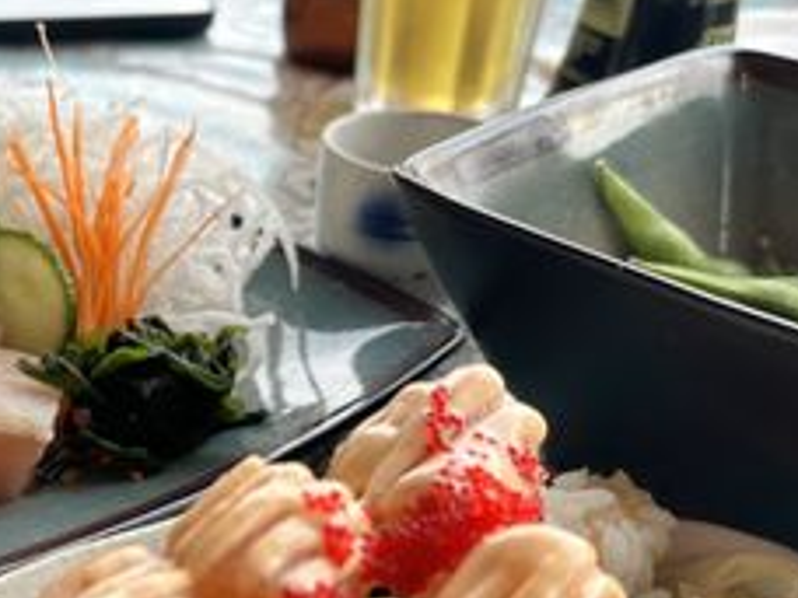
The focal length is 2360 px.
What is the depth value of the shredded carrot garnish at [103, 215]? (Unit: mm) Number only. 571
